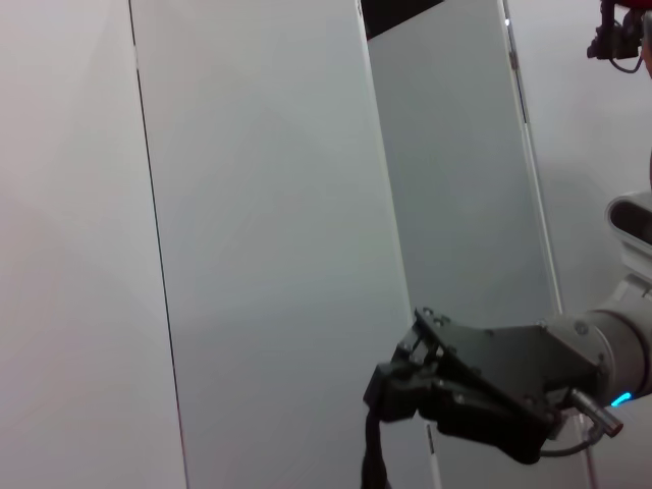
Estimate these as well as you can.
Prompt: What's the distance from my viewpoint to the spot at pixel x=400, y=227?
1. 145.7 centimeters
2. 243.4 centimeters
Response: 1

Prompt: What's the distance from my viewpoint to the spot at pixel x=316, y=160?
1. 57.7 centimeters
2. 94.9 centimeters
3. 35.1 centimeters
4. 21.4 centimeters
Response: 2

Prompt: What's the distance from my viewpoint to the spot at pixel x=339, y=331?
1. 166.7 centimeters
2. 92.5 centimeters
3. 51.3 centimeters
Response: 2

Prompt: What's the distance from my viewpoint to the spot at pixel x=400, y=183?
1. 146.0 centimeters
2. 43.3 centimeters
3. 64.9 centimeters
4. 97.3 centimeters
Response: 1

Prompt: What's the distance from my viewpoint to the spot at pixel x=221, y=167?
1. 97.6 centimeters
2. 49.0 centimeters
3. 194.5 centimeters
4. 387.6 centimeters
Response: 1

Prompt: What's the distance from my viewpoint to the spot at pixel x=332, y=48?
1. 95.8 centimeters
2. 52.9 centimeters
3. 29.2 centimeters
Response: 1

